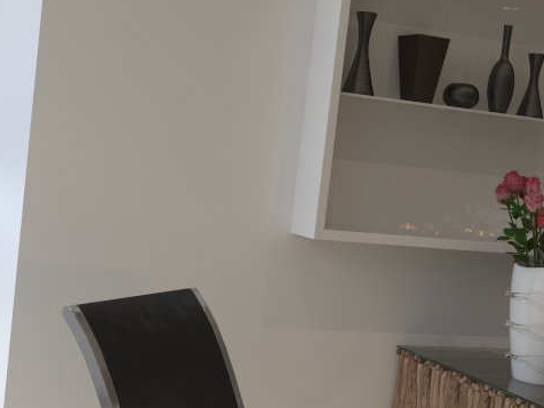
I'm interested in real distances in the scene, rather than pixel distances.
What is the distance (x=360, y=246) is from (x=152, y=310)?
39.7 inches

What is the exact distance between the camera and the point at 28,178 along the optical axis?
2969 mm

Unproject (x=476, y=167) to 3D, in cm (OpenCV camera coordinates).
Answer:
(67, -12, 342)

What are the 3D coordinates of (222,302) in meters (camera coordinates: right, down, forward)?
(-0.16, 0.32, 3.27)

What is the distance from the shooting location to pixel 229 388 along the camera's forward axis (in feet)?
9.34

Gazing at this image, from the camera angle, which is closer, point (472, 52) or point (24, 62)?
point (24, 62)

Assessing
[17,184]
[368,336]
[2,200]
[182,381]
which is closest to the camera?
[182,381]

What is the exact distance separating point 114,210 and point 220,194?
350 mm

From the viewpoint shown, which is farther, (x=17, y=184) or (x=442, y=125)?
(x=442, y=125)

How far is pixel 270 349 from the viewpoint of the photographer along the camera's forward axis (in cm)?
336

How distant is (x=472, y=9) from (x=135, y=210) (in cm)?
128

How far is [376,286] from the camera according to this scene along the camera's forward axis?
3.51 metres

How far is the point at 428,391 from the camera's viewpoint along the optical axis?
11.0 feet

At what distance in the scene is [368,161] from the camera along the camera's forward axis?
325cm

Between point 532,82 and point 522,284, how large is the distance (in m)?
0.74

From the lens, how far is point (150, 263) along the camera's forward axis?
3.16 m

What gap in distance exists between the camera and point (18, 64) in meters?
3.20

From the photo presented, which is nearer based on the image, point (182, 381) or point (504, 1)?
point (182, 381)

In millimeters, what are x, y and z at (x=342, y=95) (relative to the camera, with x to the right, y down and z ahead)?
(217, -338, 3192)

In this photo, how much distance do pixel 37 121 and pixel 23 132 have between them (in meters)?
0.11

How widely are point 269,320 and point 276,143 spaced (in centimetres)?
58

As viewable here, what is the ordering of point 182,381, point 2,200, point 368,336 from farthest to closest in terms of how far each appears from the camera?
point 368,336, point 2,200, point 182,381

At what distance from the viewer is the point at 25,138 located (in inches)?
118
